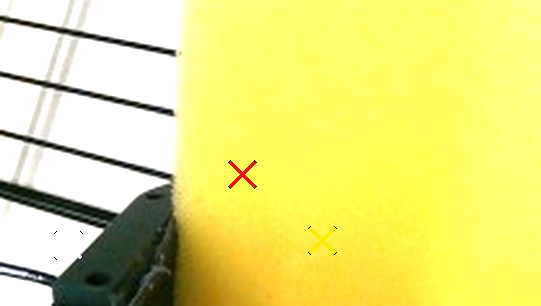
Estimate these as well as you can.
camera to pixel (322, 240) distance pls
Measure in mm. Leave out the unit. 80
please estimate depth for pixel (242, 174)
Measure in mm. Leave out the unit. 83
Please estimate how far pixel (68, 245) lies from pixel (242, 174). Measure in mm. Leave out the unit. 149
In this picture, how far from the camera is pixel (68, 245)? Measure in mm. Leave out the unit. 212
